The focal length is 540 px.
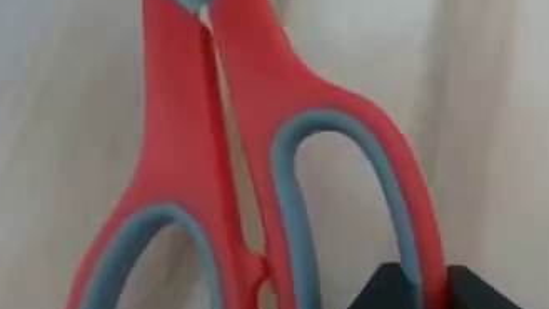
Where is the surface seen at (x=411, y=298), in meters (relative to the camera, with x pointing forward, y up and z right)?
(0.087, -0.024, 0.023)

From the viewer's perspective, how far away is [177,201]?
0.111 metres

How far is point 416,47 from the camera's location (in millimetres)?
137

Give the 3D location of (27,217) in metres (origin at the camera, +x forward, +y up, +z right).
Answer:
(0.133, -0.015, -0.055)

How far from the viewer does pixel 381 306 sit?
0.082m

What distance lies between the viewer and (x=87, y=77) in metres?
0.147

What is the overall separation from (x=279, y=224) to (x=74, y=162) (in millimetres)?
59

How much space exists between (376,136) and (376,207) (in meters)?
0.024

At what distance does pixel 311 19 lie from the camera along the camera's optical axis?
0.145m

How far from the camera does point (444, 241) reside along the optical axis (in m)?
0.116

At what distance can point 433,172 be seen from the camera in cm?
12.3

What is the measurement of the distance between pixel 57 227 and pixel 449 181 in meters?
0.090

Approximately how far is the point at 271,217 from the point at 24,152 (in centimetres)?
6.9

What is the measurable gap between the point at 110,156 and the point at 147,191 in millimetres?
27

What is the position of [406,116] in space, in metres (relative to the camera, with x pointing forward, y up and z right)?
(0.130, 0.009, 0.032)

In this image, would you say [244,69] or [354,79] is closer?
[244,69]

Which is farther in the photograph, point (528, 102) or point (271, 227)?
point (528, 102)

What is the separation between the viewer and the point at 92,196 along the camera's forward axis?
0.133 metres

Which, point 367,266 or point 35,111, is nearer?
point 367,266

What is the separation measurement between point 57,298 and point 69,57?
61 mm

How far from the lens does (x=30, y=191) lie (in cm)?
13.6
